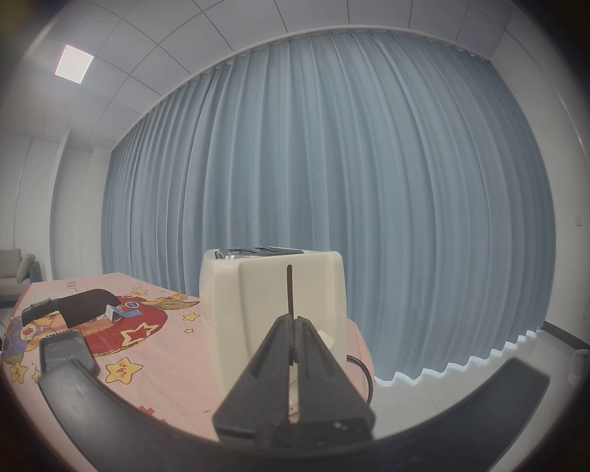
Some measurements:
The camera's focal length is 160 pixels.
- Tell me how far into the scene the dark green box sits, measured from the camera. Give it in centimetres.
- can't see any dark green box
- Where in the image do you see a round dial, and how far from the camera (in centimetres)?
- no round dial visible
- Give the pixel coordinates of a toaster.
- column 246, row 308
